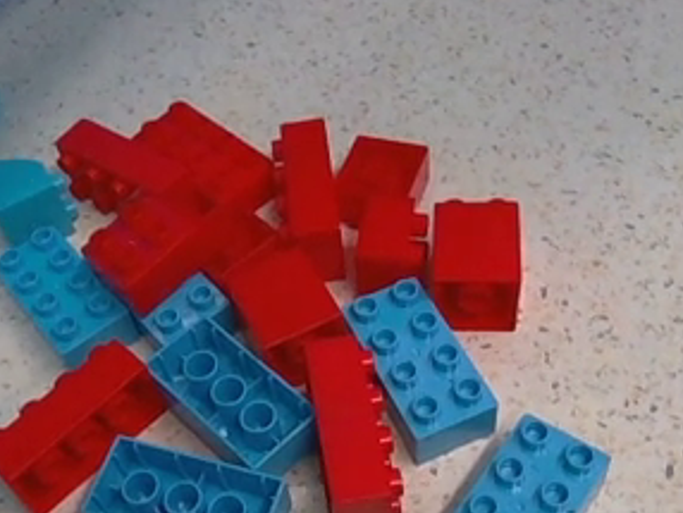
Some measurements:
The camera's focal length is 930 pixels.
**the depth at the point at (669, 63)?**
0.45 metres.

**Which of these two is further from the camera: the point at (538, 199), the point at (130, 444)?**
The point at (538, 199).

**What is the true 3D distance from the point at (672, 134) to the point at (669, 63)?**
0.05 metres.

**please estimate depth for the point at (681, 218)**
0.39 metres.

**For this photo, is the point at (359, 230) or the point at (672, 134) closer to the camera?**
The point at (359, 230).

